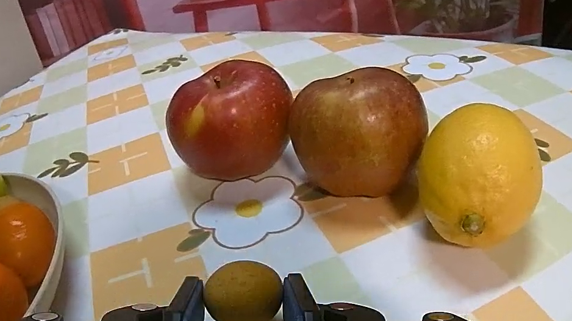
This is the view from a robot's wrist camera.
Operator: Moving the red apple located at column 228, row 119 so it sits at the small brown-green fruit located at column 243, row 294: farther from the camera, or closer to the camera?
(A) farther
(B) closer
Robot: B
Operator: Which side is the lemon on compared to the brownish apple located at column 356, row 131 in the image, right or left?
(A) left
(B) right
Robot: B
Operator: Left or right: which way does the bowl located at column 54, row 230 travel to reach the small brown-green fruit located at column 243, row 294 in this shot?
(A) right
(B) left
Robot: A
Operator: Judging by the image, which way, down or up, should the bowl located at column 54, row 230 go to reach the red apple located at column 228, row 119?
(A) down
(B) up
Robot: B
Operator: The red apple located at column 228, row 119 is the target. Which way does the lemon have to move in the image to reach it, right or left?
(A) left
(B) right
Robot: A
